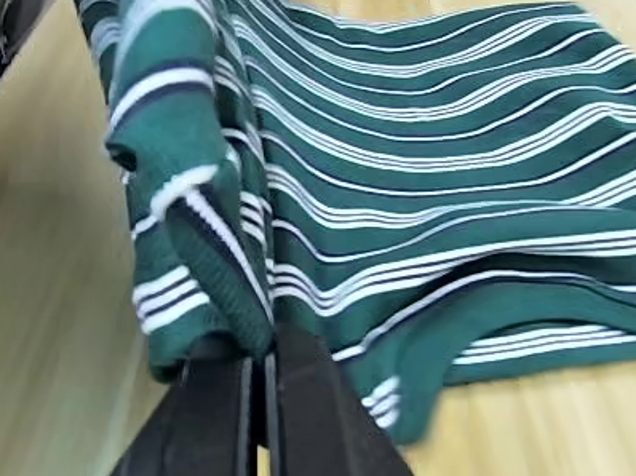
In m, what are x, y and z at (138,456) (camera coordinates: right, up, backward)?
(-0.023, -0.028, -0.059)

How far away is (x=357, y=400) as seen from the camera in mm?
70

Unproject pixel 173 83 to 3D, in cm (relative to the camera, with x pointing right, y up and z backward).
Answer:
(-2.5, 2.6, -8.5)

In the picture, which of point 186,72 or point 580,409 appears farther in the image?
point 580,409

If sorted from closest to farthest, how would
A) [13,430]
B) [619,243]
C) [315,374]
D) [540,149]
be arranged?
[315,374] → [13,430] → [619,243] → [540,149]

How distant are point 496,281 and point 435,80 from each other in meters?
0.142

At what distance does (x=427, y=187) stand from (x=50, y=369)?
0.508 feet

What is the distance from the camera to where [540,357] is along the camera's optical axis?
15.5cm

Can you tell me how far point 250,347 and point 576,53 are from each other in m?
0.281

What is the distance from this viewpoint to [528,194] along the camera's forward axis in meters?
0.211

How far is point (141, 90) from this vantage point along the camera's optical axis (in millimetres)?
85

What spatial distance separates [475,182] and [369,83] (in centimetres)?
8.1

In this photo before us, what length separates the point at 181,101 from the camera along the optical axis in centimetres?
8.4

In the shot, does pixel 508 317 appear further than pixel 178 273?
Yes

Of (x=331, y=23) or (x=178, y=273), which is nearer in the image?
(x=178, y=273)

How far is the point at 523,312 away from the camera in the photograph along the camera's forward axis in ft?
0.520

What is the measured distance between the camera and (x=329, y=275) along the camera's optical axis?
0.502ft

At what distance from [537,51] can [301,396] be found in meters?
0.280

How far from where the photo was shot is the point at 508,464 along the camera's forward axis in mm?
142

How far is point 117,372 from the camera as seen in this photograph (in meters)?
0.147

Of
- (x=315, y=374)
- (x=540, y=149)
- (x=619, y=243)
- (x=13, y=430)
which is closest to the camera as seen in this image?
(x=315, y=374)

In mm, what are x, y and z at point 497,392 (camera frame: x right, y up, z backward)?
(54, -47, -149)

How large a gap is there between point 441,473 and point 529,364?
44 mm
